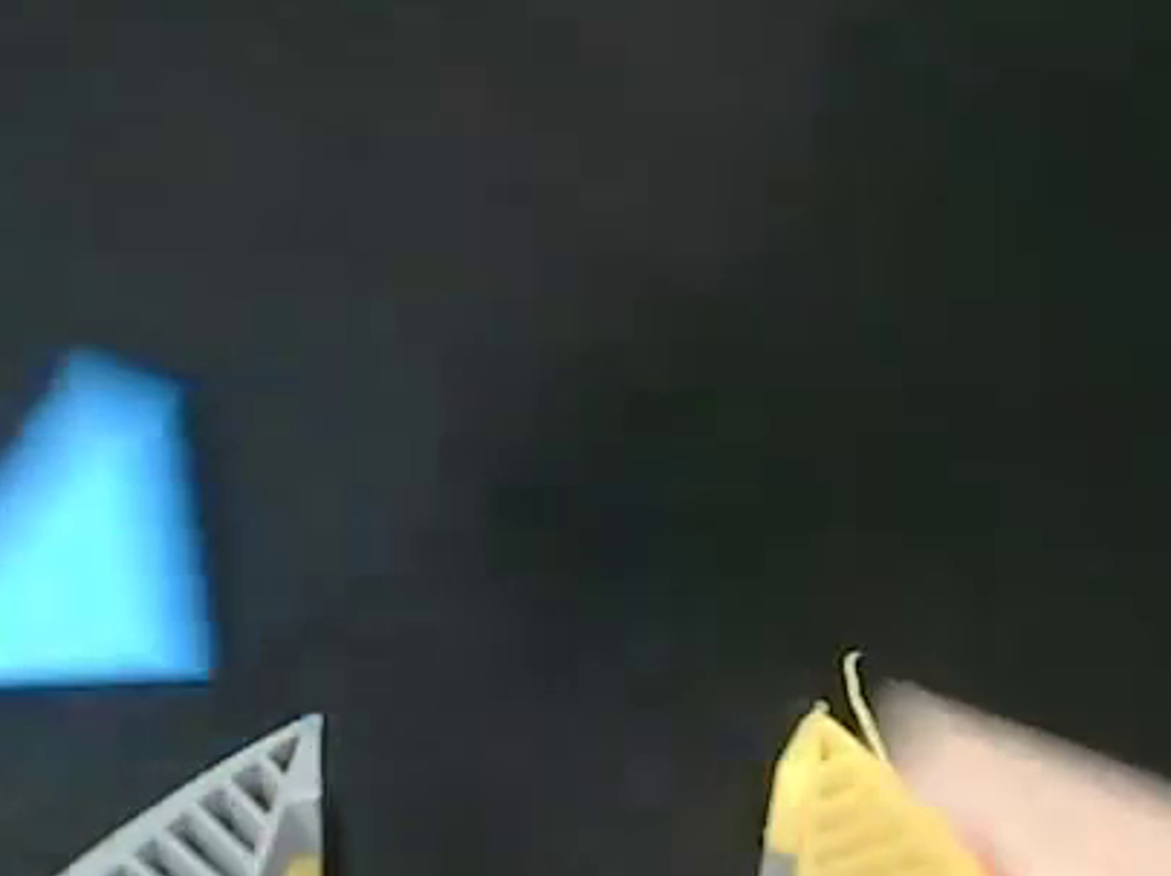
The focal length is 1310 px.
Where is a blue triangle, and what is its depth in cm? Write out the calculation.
Location: (65, 556)
Edge pixels: (27, 413), (37, 685)
Size in the image = sqrt((37 - 27)^2 + (685 - 413)^2) = 272 px
True size ≈ 3.2 cm
Distance = focal length * true size / size in the image = 1310 * 3.2 / 272 = 15.4 cm
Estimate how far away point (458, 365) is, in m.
0.148
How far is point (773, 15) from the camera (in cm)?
14.1
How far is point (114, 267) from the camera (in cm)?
14.5
